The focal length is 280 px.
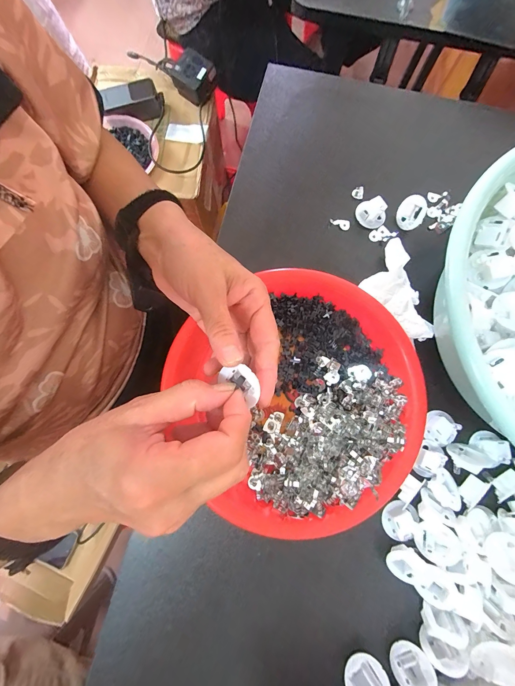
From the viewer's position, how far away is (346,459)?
247mm

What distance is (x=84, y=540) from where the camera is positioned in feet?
1.940

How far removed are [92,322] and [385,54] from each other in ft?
1.851

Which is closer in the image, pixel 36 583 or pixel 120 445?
pixel 120 445

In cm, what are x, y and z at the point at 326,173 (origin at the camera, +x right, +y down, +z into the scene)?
(8.1, -19.8, 32.8)

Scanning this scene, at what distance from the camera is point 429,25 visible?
0.366 m

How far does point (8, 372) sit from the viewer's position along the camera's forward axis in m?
0.217

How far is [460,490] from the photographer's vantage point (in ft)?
0.833

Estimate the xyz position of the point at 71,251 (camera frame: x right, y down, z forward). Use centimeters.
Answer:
(-14.7, -7.2, 22.2)

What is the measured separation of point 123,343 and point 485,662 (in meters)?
0.415

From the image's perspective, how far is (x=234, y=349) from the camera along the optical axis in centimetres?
18.5

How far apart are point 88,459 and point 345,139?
1.313 ft

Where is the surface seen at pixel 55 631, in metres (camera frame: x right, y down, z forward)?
(-0.512, 0.732, 0.712)

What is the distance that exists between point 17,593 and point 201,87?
110.5 centimetres

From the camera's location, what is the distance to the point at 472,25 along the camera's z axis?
365 millimetres

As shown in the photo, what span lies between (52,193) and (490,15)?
540 millimetres

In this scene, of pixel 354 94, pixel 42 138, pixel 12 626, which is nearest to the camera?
pixel 42 138

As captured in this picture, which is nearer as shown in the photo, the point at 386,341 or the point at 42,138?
the point at 42,138

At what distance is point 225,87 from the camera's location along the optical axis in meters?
0.686

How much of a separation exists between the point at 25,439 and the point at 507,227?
46.5 centimetres

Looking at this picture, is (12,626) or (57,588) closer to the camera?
(57,588)

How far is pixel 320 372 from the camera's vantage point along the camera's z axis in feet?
0.863

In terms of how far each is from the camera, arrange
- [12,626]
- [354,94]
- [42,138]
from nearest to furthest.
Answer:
[42,138] → [354,94] → [12,626]
